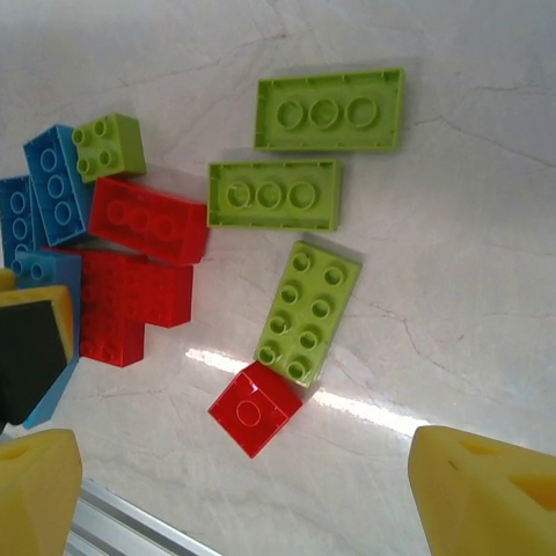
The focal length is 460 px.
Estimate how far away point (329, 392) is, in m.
0.22
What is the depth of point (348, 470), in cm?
22.0
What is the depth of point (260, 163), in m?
0.21
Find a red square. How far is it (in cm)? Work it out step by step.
Location: (257, 402)
Edges: (228, 432), (282, 378)
Size in pixels = sqrt((282 - 228)**2 + (432 - 378)**2) = 76 px
True size ~ 3.7 cm
Distance from the camera = focal length * true size / size in pixels = 460 * 3.7 / 76 = 22.4 cm
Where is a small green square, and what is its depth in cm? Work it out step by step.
Location: (108, 141)
Edges: (77, 151), (140, 141)
Size in pixels = sqrt((140 - 77)**2 + (151 - 141)**2) = 64 px
True size ~ 3.6 cm
Distance from the camera = focal length * true size / size in pixels = 460 * 3.6 / 64 = 25.9 cm
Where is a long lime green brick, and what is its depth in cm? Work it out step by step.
Location: (337, 110)
Edges: (257, 109), (401, 109)
Size in pixels = 401 - 257 = 144 px
True size ~ 6.4 cm
Distance from the camera = focal length * true size / size in pixels = 460 * 6.4 / 144 = 20.4 cm
